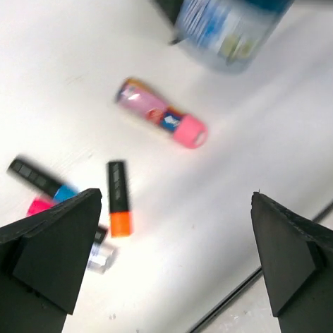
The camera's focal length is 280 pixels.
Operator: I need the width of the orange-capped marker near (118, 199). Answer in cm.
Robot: 2.5
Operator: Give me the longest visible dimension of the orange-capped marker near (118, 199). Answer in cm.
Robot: 10.4
